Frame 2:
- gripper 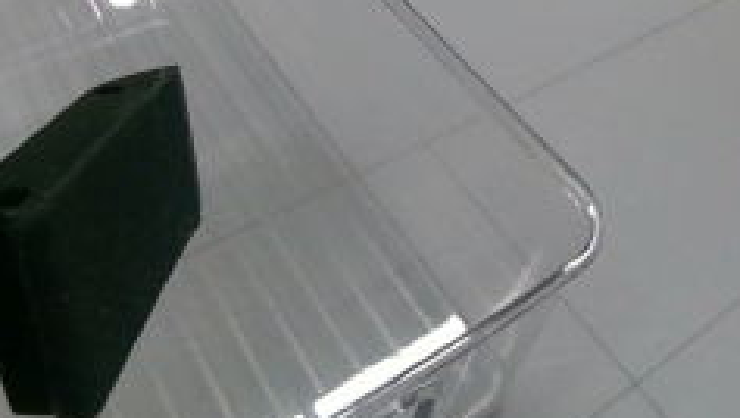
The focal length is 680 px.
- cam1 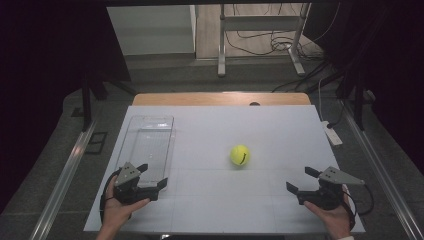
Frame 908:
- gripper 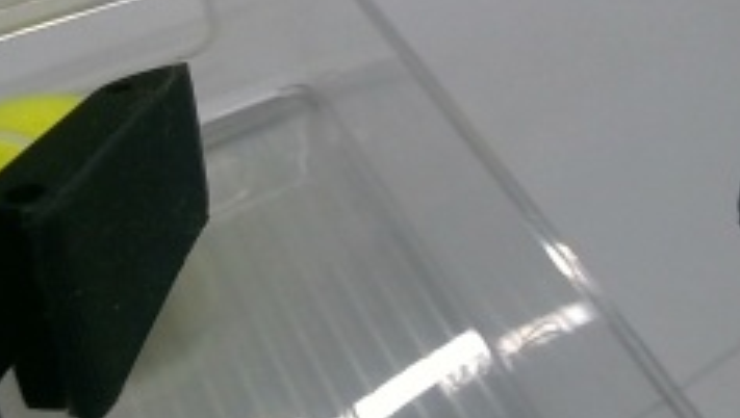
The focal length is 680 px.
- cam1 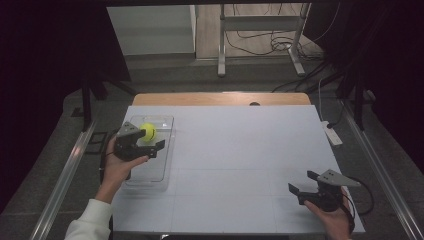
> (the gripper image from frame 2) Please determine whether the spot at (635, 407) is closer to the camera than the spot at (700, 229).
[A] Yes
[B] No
A
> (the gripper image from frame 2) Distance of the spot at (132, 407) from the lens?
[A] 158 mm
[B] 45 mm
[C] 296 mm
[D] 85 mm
A
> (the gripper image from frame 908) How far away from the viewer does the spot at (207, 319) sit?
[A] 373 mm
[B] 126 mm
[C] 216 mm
C
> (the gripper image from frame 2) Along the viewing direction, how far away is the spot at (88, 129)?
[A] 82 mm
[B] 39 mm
A
